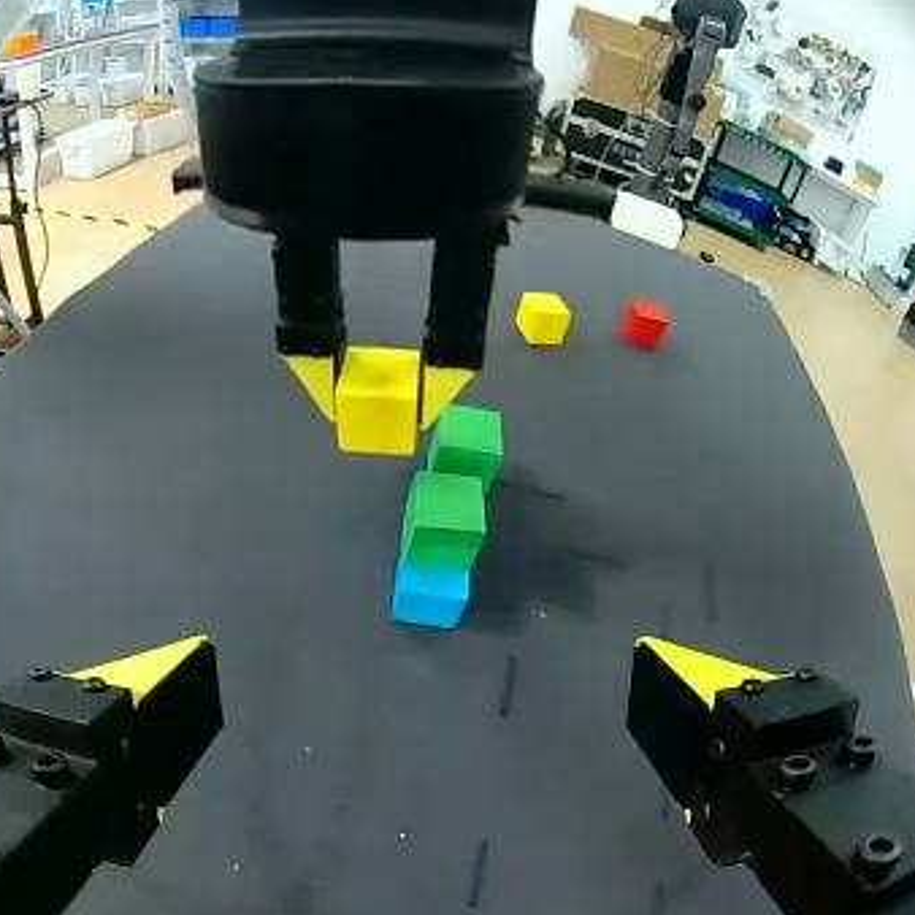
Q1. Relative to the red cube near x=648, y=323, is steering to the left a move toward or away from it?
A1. away from

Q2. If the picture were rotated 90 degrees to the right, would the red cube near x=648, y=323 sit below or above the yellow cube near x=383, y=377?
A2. below

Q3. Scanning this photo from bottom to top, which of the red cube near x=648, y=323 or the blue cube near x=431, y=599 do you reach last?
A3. the red cube

